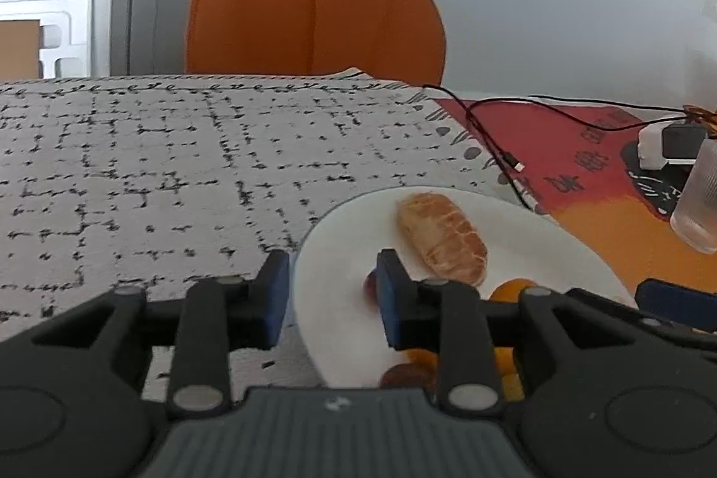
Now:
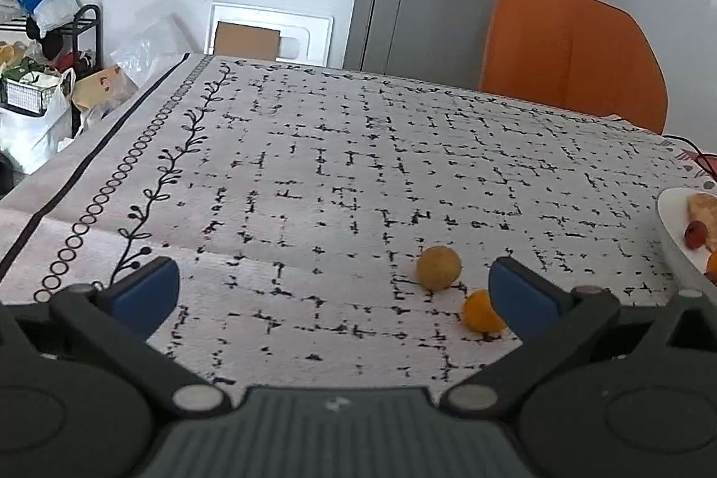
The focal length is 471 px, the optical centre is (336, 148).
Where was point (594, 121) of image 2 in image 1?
[308, 85]
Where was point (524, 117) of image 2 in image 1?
[189, 102]
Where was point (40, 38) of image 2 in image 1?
out of view
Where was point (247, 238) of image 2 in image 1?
out of view
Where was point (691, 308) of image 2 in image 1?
on the gripper
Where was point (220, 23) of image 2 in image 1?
out of view
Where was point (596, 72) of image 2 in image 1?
[348, 16]
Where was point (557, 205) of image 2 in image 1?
[156, 253]
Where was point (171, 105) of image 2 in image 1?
out of view
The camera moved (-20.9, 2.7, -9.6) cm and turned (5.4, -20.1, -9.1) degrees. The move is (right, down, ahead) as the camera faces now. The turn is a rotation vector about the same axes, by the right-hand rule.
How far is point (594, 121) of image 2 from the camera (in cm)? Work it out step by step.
Match in image 1: (308, 85)
Lens distortion: too large to triangulate
Estimated depth: about 58.0 cm
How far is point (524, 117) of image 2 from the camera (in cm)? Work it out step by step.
Match in image 1: (189, 102)
Lens distortion: too large to triangulate
Estimated depth: about 54.1 cm
